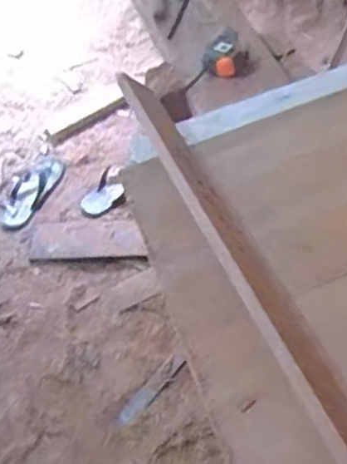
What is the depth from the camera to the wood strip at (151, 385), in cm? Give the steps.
Opposite edges: (181, 357), (119, 423)
Actual size across the view ≈ 22.7 cm
Size in pixels = √((181 − 119)² + (423 − 357)²) = 91 px
Focal length ≈ 620 px
Distance from the camera = focal length × actual size / size in pixels = 620 × 22.7 / 91 = 154.7 cm
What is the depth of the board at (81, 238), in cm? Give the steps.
Opposite edges: (31, 241), (142, 238)
Actual size across the view ≈ 33.1 cm
Size in pixels = √((142 − 31)² + (241 − 238)²) = 111 px
Distance from the camera = focal length × actual size / size in pixels = 620 × 33.1 / 111 = 184.9 cm
